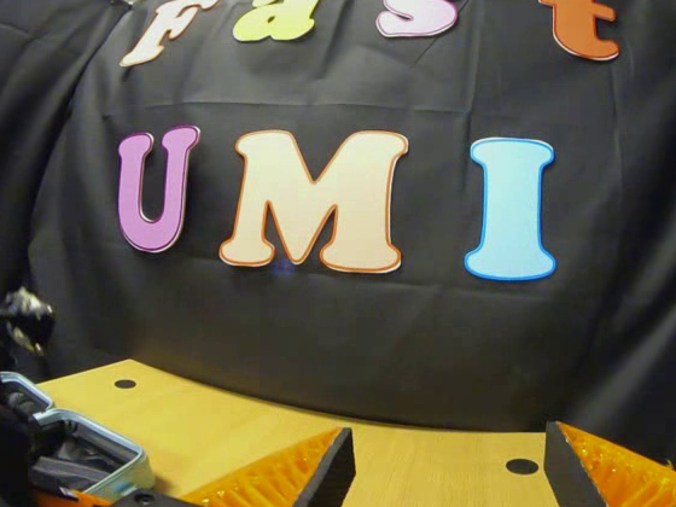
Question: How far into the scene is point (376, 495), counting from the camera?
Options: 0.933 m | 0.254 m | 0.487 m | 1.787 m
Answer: 0.487 m

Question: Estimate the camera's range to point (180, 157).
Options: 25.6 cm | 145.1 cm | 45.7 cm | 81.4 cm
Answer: 81.4 cm

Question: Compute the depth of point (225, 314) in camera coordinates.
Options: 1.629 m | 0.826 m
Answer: 0.826 m

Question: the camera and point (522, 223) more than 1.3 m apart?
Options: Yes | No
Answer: No

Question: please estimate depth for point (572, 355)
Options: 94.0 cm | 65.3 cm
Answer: 65.3 cm

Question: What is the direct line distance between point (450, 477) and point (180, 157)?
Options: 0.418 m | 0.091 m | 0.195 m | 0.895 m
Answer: 0.895 m

